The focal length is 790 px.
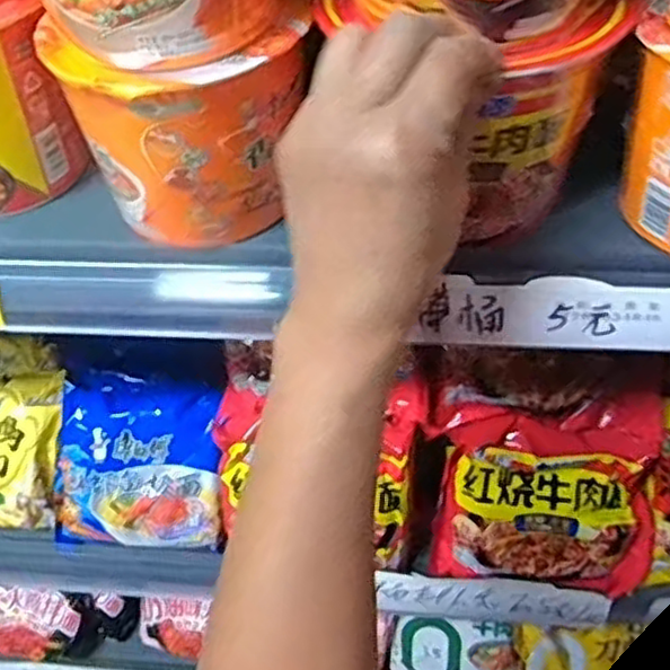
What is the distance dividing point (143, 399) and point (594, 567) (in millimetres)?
397

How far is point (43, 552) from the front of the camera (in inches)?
27.98

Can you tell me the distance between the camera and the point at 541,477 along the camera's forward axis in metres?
0.61

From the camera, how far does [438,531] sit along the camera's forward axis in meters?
0.66

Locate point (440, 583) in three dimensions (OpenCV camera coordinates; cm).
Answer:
(9.0, 21.2, 67.0)

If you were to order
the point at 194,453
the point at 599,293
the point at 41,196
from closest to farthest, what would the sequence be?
1. the point at 599,293
2. the point at 41,196
3. the point at 194,453

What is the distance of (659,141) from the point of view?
36.9 cm

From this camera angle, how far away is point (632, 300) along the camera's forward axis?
0.40 m

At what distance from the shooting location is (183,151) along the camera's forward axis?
372 mm

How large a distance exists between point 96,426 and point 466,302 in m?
0.38

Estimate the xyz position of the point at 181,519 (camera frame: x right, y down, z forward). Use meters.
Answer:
(-0.132, 0.158, 0.668)

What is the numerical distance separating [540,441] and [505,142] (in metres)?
0.31

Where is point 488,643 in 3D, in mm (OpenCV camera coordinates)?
(171, 342, 874)

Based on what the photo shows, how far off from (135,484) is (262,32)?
0.42m

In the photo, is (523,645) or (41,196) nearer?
(41,196)

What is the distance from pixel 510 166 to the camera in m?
0.37

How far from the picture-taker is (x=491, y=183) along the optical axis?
37.7 cm

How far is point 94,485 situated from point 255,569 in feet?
1.27

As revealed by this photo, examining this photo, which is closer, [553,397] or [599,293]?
[599,293]

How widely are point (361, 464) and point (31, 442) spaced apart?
464 mm

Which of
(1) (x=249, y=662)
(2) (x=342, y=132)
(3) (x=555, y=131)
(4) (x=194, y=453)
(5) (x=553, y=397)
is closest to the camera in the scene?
(2) (x=342, y=132)

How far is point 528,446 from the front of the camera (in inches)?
23.72

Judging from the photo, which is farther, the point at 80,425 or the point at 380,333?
the point at 80,425
